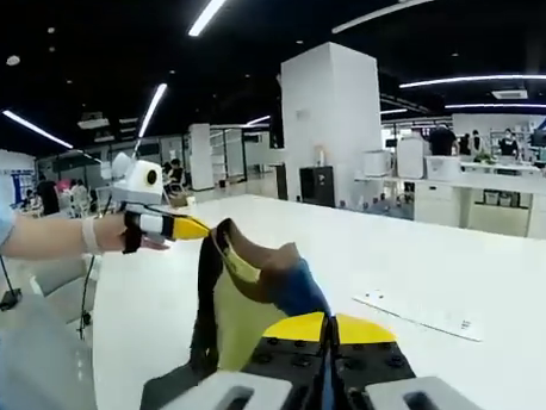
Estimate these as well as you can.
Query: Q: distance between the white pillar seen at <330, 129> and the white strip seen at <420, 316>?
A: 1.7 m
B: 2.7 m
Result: B: 2.7 m
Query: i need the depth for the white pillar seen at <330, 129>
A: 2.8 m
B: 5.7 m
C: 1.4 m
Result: A: 2.8 m
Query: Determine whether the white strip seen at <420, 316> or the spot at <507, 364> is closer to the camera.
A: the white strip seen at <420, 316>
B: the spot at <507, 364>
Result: B: the spot at <507, 364>
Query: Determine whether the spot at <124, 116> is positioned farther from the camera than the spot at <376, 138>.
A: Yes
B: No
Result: A: Yes
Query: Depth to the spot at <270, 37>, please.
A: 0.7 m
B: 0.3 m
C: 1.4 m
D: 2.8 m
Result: D: 2.8 m
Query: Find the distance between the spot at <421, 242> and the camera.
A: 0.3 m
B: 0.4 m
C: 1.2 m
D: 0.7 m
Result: D: 0.7 m
